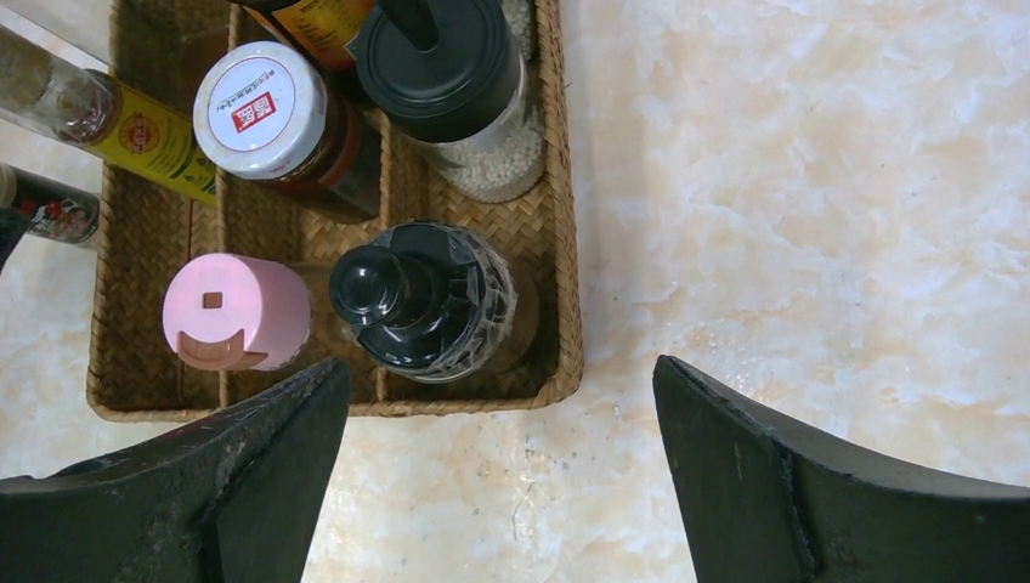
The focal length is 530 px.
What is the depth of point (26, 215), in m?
0.301
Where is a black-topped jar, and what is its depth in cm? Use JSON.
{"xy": [441, 66], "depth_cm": 19.7}
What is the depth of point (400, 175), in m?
0.270
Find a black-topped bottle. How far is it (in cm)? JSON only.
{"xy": [437, 309], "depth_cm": 18.0}
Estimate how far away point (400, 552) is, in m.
0.289
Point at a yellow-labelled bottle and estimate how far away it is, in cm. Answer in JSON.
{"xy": [66, 102], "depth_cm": 22.0}
